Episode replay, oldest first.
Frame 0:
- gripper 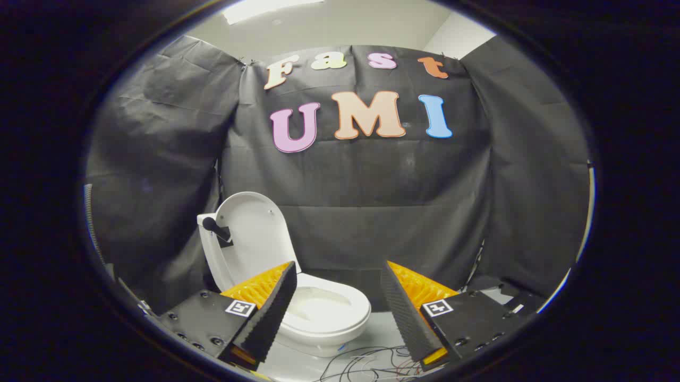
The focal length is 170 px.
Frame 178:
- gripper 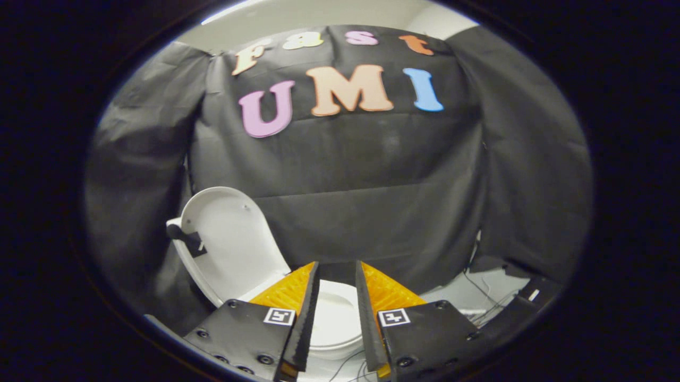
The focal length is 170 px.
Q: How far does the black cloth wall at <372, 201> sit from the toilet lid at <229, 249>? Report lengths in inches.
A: ~22.9 inches
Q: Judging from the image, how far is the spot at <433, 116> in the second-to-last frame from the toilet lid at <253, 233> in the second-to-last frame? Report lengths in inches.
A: ~40.4 inches
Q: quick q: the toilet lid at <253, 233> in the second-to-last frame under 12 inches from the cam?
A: no
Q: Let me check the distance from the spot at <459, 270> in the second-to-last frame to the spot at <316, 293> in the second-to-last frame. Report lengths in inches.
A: ~33.1 inches
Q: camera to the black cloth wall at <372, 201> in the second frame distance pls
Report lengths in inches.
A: ~28.8 inches
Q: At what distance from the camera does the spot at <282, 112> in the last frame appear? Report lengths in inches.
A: ~25.3 inches
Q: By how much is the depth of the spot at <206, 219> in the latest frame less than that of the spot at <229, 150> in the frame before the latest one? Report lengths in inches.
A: 18.0 inches
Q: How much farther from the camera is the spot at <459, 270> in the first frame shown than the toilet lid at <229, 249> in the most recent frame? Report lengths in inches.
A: 14.4 inches
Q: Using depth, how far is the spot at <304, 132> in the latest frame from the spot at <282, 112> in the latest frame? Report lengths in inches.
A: ~6.3 inches
